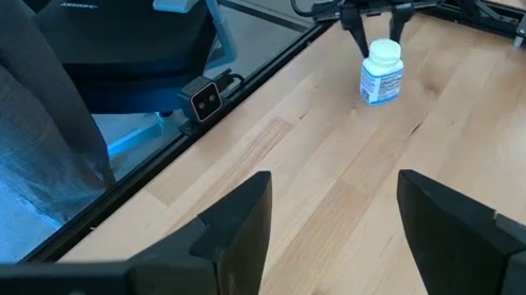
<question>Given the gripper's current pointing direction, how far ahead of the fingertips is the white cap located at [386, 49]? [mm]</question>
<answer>~363 millimetres</answer>
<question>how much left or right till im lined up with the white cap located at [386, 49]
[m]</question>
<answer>Right 0.09 metres</answer>
